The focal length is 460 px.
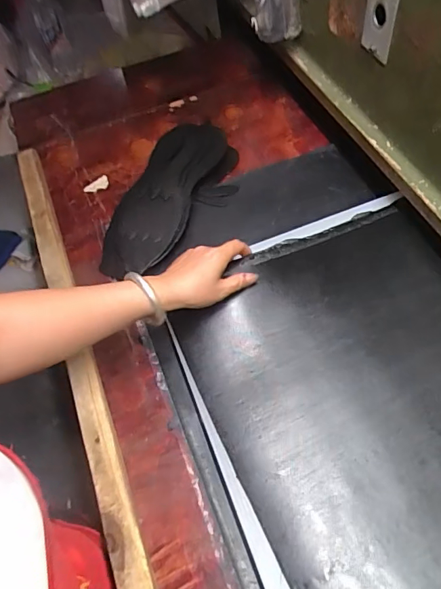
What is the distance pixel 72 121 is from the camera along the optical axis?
2.896 ft

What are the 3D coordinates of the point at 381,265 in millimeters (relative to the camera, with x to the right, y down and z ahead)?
(214, -38, 598)

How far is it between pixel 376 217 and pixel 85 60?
985 mm

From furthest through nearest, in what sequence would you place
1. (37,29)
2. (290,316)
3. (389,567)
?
(37,29) > (290,316) > (389,567)

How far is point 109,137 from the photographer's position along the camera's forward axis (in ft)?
2.80

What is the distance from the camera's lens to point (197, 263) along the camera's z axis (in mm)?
547

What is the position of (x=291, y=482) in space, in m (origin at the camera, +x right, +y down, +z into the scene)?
(0.072, 0.189, 0.464)

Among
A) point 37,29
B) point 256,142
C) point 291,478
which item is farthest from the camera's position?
point 37,29

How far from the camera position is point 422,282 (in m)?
0.57

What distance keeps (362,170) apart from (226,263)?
1.063 ft

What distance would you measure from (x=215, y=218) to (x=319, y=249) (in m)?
0.18

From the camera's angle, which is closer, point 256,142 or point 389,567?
point 389,567

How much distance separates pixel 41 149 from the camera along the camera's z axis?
843 mm

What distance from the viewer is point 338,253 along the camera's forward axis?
61.7 centimetres

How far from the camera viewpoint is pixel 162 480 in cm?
51.1

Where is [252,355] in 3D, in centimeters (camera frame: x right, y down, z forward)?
(3.9, 7.3, 55.1)

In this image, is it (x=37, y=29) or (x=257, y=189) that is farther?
(x=37, y=29)

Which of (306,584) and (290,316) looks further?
(290,316)

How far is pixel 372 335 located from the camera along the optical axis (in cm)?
54.6

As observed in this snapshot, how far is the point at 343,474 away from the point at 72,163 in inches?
26.14

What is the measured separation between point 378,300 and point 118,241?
363mm

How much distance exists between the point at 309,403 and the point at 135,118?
0.62 metres

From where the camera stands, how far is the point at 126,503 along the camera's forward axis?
0.48m
